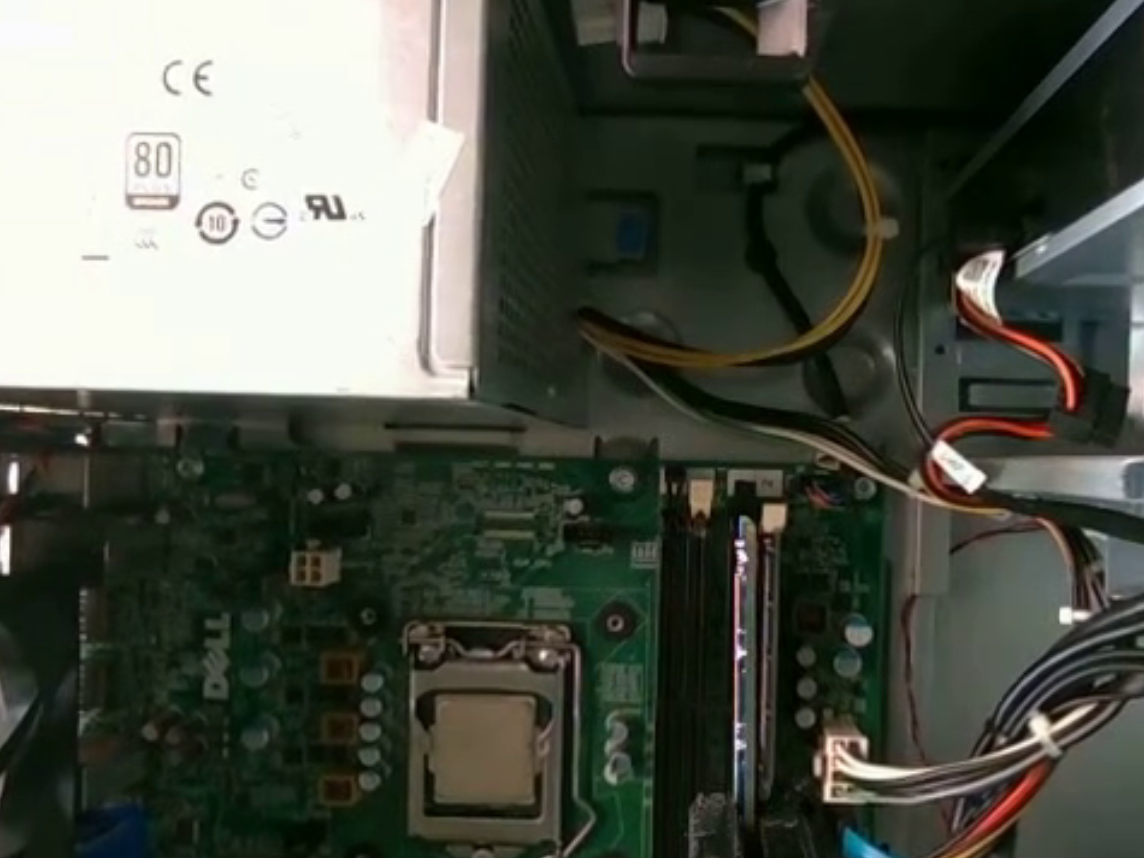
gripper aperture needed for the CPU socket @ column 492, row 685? About 4.7 cm.
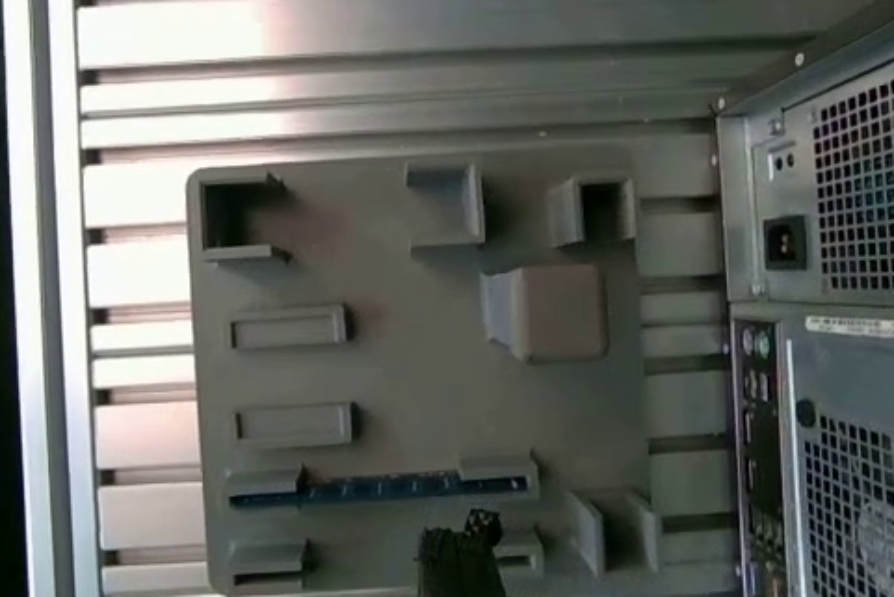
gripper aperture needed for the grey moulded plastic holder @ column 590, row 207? About 4.2 cm.
